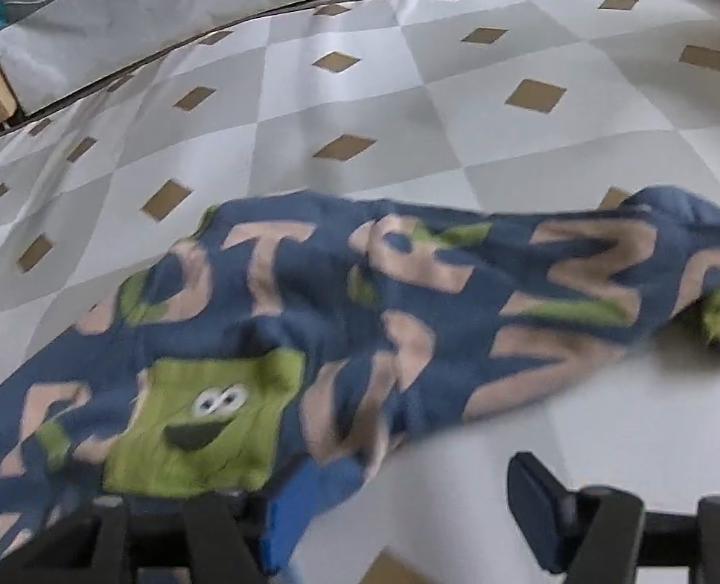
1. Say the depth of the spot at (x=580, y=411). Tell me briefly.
I'd say 0.241 meters.
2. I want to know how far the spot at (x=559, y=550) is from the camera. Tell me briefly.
Around 0.088 meters.
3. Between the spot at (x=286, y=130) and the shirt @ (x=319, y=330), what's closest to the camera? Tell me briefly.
The shirt @ (x=319, y=330) is the nearer one.
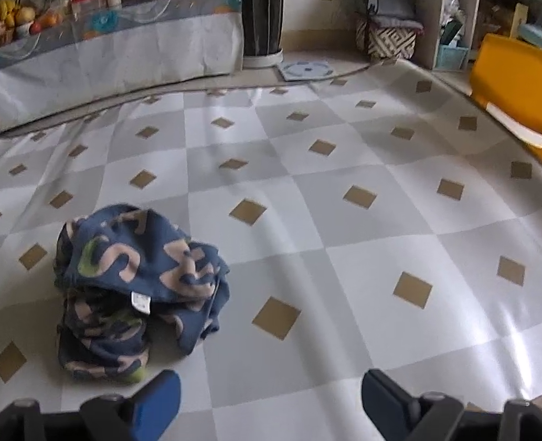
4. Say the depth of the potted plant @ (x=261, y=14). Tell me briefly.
I'd say 1.683 meters.
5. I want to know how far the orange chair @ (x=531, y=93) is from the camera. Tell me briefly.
Around 0.681 meters.
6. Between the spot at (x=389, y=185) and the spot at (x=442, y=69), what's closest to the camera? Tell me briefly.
The spot at (x=389, y=185) is the nearer one.
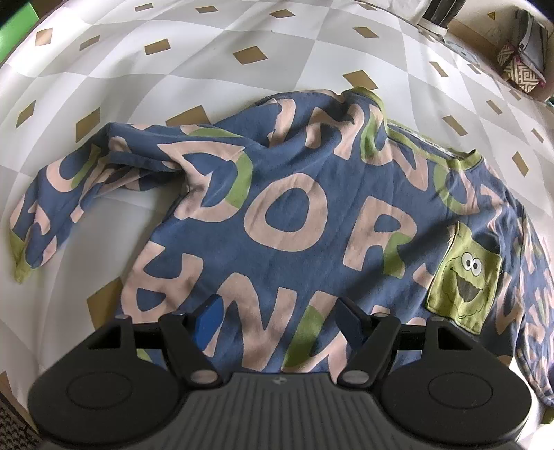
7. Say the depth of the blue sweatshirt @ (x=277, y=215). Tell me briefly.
I'd say 0.197 meters.
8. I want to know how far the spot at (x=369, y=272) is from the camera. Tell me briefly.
Around 0.189 meters.
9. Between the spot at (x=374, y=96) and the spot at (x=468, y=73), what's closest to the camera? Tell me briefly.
The spot at (x=374, y=96) is the nearer one.
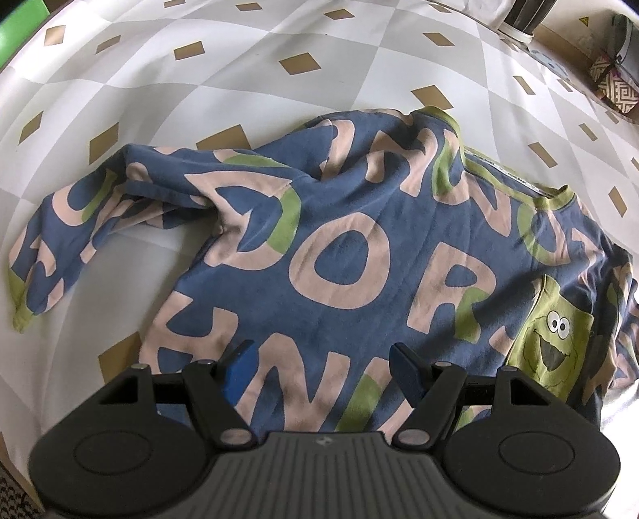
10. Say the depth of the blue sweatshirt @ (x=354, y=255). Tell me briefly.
I'd say 0.195 meters.
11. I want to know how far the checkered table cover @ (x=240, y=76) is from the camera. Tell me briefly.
Around 0.306 meters.
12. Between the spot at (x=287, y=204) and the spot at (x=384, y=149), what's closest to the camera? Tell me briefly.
The spot at (x=287, y=204) is the nearer one.
